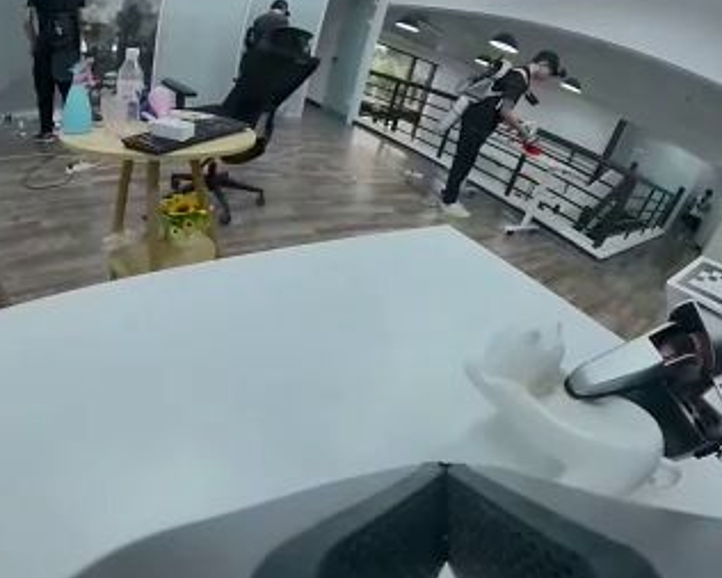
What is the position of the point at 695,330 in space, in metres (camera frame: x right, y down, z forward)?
(0.253, 0.032, 0.186)

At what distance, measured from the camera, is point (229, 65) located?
4.34 m

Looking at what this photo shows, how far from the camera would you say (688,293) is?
20.1cm

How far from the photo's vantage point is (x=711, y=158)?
3.26 metres

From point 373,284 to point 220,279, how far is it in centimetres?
17.5

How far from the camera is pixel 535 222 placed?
3452 millimetres

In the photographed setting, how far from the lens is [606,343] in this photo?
42.6 centimetres

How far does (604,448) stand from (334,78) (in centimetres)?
654.2

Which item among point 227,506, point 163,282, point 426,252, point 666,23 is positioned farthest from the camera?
point 666,23

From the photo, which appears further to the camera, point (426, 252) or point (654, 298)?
point (654, 298)

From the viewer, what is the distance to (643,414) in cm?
18.5

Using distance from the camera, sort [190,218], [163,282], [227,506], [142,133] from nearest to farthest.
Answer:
[227,506]
[163,282]
[142,133]
[190,218]

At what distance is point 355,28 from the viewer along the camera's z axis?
15.923 ft

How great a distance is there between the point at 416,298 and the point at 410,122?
5.51m

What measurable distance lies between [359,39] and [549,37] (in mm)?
3102

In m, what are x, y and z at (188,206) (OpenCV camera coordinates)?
(-0.630, -0.293, 1.232)

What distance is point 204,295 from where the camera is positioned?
0.35 m

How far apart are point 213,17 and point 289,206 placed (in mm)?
3560

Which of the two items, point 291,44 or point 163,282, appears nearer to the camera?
point 163,282

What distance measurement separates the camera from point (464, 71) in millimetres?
4884

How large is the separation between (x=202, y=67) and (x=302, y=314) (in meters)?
5.29

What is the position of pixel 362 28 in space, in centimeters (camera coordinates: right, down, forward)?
(-16.0, -405.6, 475.5)
